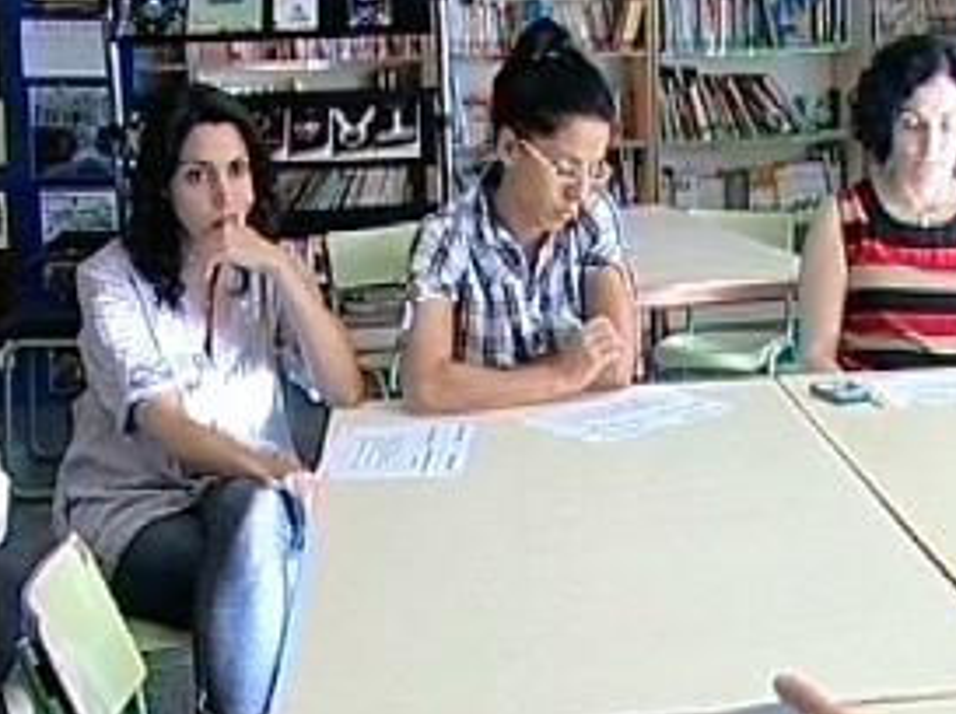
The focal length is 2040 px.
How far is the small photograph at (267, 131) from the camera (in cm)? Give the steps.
Endpoints: (265, 104), (283, 158)
Real size ≈ 18.0 cm
Apparent size = √((283 − 265)² + (158 − 104)²) = 57 px
Depth = focal length × real size ÷ apparent size = 2040 × 18.0 ÷ 57 = 644.2 cm
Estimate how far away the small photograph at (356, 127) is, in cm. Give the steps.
Endpoints: (366, 105), (366, 149)
Real size ≈ 14.1 cm
Apparent size = 149 − 105 = 44 px
Depth = focal length × real size ÷ apparent size = 2040 × 14.1 ÷ 44 = 653.7 cm
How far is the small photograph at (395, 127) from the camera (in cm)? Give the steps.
Endpoints: (391, 95), (391, 150)
Real size ≈ 17.7 cm
Apparent size = 150 − 95 = 55 px
Depth = focal length × real size ÷ apparent size = 2040 × 17.7 ÷ 55 = 656.5 cm
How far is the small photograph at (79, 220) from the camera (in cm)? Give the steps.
Endpoints: (38, 216), (120, 216)
Real size ≈ 25.5 cm
Apparent size = 120 − 38 = 82 px
Depth = focal length × real size ÷ apparent size = 2040 × 25.5 ÷ 82 = 634.4 cm
